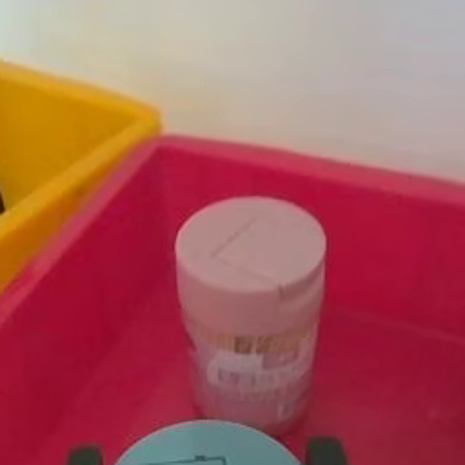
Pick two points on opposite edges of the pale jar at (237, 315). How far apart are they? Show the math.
Physical size ≈ 4.5 cm
Edge pixels: (182, 315), (320, 315)
Size in pixels = 320 − 182 = 138 px
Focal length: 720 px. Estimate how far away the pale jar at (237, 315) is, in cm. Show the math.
Depth = focal length × physical size / size in pixels = 720 × 4.5 / 138 = 23.5 cm
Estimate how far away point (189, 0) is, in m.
0.364
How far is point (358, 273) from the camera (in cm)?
29.6
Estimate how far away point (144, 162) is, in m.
0.294
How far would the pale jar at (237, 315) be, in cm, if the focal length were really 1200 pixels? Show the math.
Depth = focal length × physical size / size in pixels = 1200 × 4.5 / 138 = 39.1 cm
